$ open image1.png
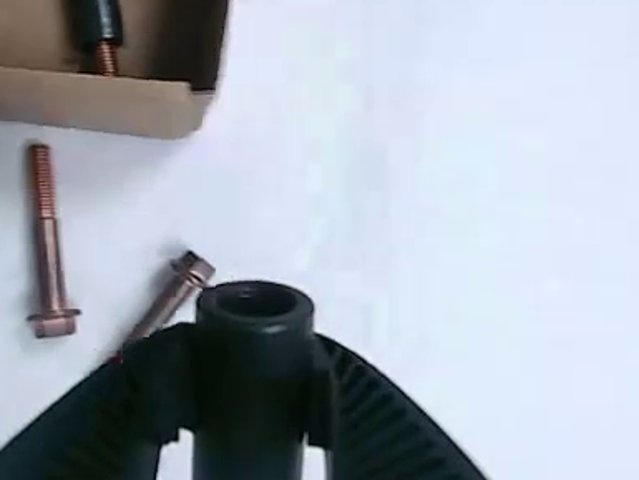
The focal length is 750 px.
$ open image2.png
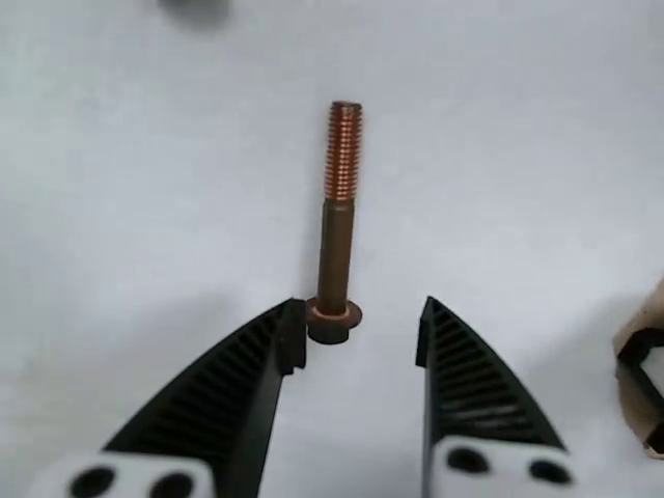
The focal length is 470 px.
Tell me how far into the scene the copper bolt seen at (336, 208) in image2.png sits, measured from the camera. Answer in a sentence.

I'd estimate 13.7 centimetres.

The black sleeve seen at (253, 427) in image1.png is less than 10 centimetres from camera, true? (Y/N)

N

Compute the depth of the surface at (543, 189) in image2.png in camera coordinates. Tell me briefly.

Maybe 15.5 centimetres.

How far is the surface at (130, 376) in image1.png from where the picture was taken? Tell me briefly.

About 11.8 centimetres.

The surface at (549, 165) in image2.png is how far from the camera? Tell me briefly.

Estimated at 15.2 centimetres.

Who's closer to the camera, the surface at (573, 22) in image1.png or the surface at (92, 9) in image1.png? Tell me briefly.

The surface at (92, 9) in image1.png, I think.

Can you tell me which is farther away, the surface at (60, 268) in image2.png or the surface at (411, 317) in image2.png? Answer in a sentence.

The surface at (411, 317) in image2.png lies farther out.

